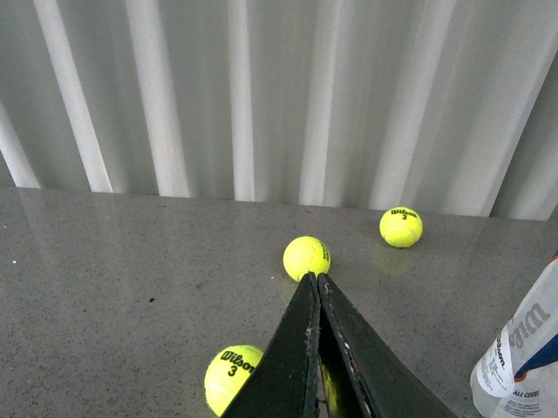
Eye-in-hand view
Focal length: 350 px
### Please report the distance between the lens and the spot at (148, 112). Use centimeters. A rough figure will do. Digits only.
62

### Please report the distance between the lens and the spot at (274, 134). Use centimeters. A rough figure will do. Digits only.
64

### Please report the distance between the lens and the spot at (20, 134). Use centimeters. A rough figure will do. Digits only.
65

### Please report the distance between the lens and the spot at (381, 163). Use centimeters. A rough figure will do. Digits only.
66

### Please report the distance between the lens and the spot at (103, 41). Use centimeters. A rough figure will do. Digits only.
57

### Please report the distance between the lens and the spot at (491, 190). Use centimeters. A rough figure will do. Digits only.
67

